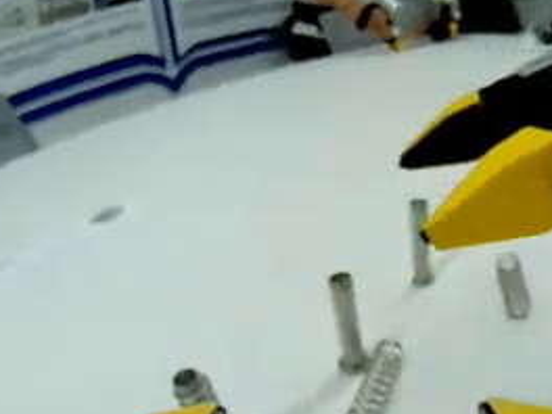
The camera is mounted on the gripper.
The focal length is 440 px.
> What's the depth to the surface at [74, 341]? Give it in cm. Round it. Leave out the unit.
28
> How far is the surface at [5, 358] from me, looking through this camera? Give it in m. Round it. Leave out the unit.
0.28
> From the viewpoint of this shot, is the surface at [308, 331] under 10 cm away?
No
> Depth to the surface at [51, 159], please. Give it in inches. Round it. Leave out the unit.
32
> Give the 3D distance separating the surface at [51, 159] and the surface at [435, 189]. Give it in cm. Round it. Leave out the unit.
73
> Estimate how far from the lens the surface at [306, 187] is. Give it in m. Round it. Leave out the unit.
0.45
